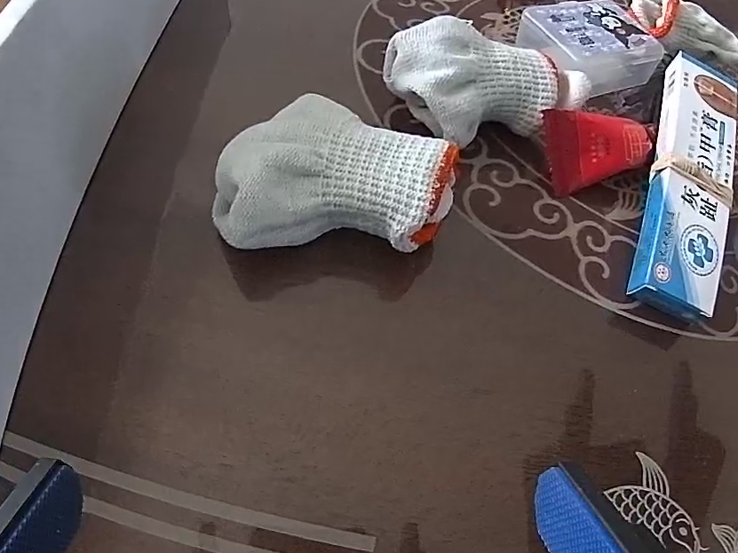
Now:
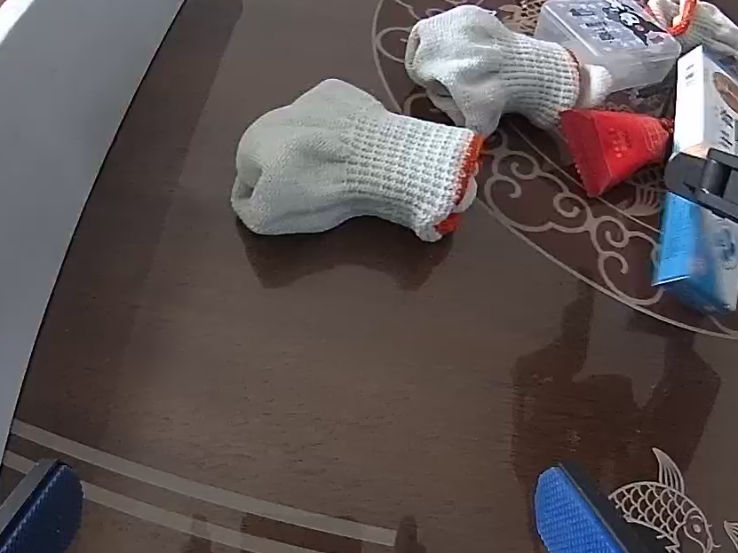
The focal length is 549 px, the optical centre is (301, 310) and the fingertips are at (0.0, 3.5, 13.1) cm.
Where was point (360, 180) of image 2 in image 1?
[335, 193]
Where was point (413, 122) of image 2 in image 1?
[388, 135]
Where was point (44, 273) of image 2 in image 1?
[34, 289]
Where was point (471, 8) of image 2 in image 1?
[448, 18]
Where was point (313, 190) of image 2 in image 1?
[288, 204]
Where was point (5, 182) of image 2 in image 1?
out of view
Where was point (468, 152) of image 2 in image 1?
[442, 162]
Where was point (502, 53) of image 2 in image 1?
[478, 63]
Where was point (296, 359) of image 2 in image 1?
[278, 370]
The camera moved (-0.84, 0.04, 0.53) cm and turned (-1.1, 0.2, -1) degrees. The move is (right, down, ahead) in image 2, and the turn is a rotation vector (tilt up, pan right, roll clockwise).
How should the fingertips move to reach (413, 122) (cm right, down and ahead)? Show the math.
Same point in image 1: (388, 135)
Lens distortion: too large to triangulate
Depth ≈ 21.6 cm
Right of the camera ≈ 4.6 cm
Down from the camera ≈ -7.8 cm
From the fingertips = (right, down, depth) − fingertips = (4.6, -7.8, 21.6) − (0.0, 3.5, 13.1) = (4.6, -11.3, 8.5) cm
Is that point where the fingertips would close? no
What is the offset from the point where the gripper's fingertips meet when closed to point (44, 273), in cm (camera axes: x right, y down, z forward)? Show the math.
Same point in image 1: (34, 289)
Lens distortion: too large to triangulate
Depth ≈ 21.2 cm
Right of the camera ≈ -10.8 cm
Down from the camera ≈ -1.5 cm
From the fingertips = (right, down, depth) − fingertips = (-10.8, -1.5, 21.2) − (0.0, 3.5, 13.1) = (-10.8, -5.0, 8.1) cm
Is that point where the fingertips would close? no
